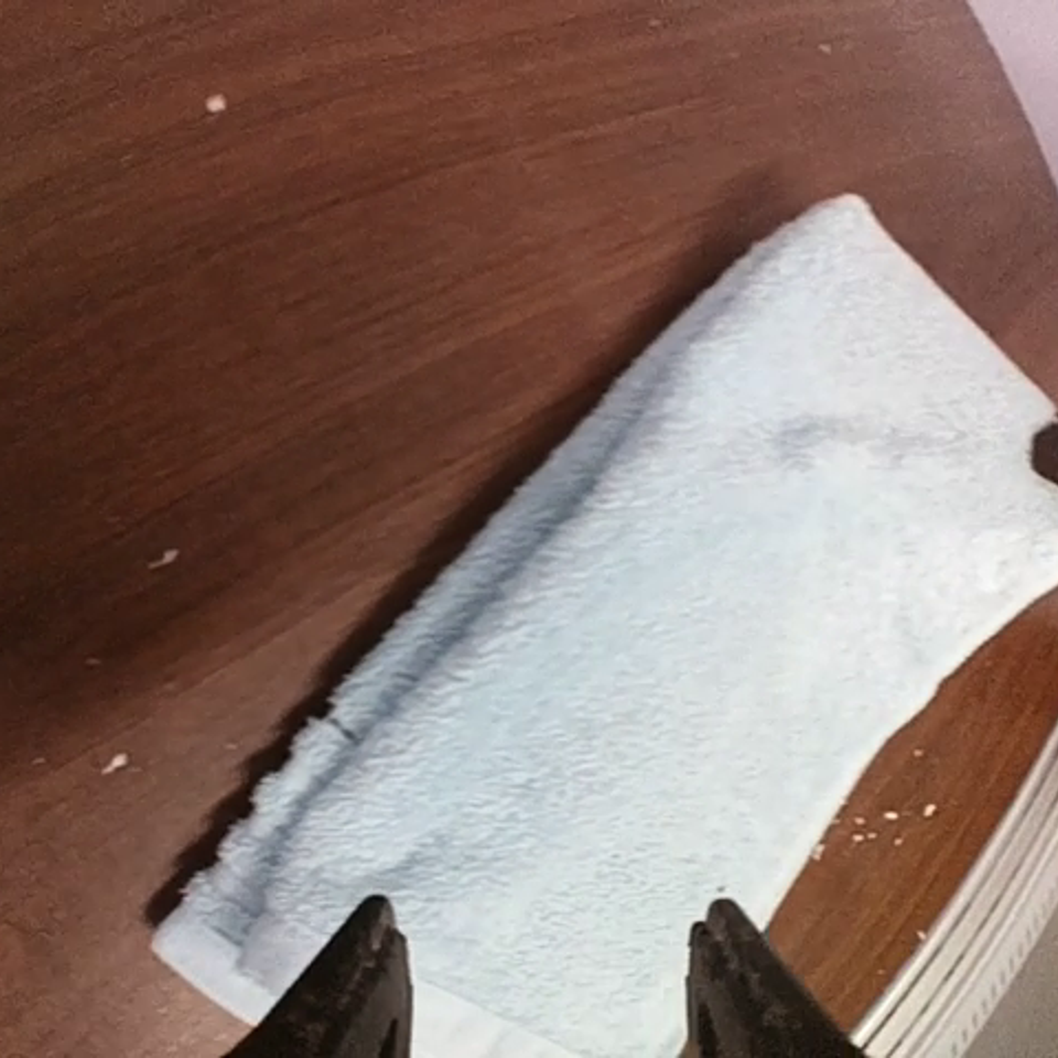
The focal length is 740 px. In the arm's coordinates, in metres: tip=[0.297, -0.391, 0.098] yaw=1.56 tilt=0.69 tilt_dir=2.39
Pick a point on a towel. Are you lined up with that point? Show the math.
Towel: at (613, 728)
Spot straight below the gripper: (387, 805)
Error right in the picture ≈ 0.060 m
Error up in the picture ≈ 0.014 m
Picture right, in the arm's axes = (cos(yaw), sin(yaw)) = (cos(1.56), sin(1.56)) = (0.011, 1.000)
Picture up, in the arm's axes = (-sin(yaw), cos(yaw)) = (-1.000, 0.011)
Move = error right · picture right + error up · picture up = 0.060 · (0.011, 1.000) + 0.014 · (-1.000, 0.011) = (-0.013, 0.060) m
Goal = tip + move = (0.297, -0.391) + (-0.013, 0.060) = (0.284, -0.331) m
Length of the move = √((-0.013)² + 0.060²) = 0.061 m
Lined up (within 0.02 m)? 0.061 ≥ 0.02, so no
